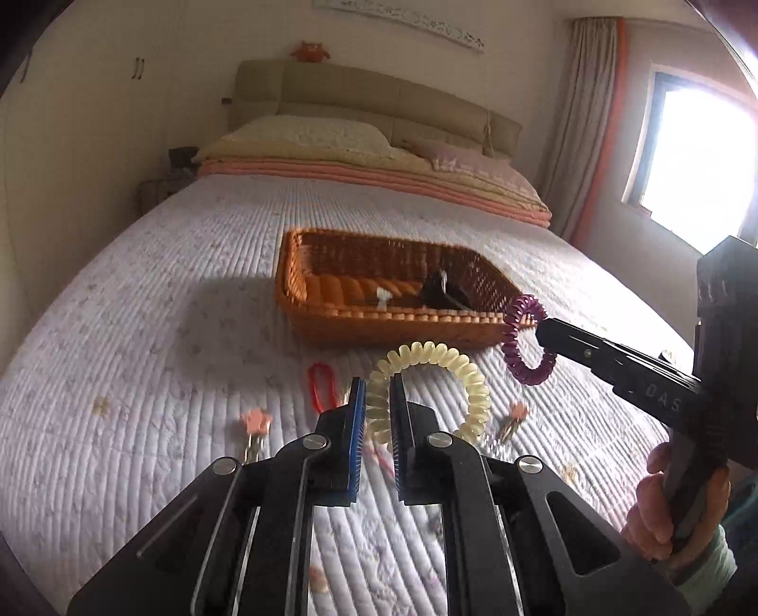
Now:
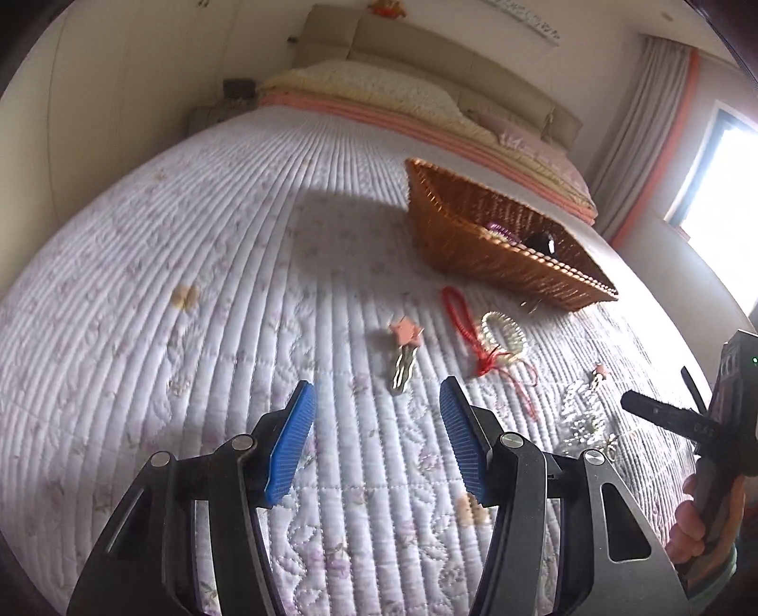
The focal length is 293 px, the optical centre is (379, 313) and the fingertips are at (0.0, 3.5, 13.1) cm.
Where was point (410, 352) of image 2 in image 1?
[256, 441]
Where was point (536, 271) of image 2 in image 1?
[410, 328]
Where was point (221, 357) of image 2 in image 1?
[122, 452]
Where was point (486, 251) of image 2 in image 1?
[343, 324]
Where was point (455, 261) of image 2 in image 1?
[324, 335]
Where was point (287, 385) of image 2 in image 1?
[163, 472]
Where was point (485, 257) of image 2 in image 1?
[347, 328]
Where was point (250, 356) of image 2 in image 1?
[140, 450]
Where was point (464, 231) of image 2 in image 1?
[310, 314]
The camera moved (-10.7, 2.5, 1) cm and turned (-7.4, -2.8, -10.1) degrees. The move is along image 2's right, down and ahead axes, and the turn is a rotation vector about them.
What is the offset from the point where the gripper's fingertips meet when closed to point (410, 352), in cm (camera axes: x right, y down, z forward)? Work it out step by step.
Same point in image 1: (256, 441)
Lens distortion: too large to triangulate
Depth ≈ 18.3 cm
Right of the camera = (x - centre x) · depth / focal length = (410 - 379) · 18.3 / 293 = 1.9 cm
Down from the camera = (y - centre y) · depth / focal length = (352 - 313) · 18.3 / 293 = 2.4 cm
From the fingertips = (right, down, depth) - fingertips = (1.9, 2.4, 18.3) - (0.0, 3.5, 13.1) = (1.9, -1.1, 5.2) cm
Would the fingertips close on that exact spot? no
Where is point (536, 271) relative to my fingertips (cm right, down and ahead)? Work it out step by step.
Same point in image 1: (410, 328)
Lens distortion: too large to triangulate
Depth ≈ 24.7 cm
Right of the camera ≈ 14.9 cm
Down from the camera ≈ -4.0 cm
From the fingertips = (right, down, depth) - fingertips = (14.9, -4.0, 24.7) - (0.0, 3.5, 13.1) = (14.9, -7.5, 11.6) cm
Would the fingertips close on that exact spot? no
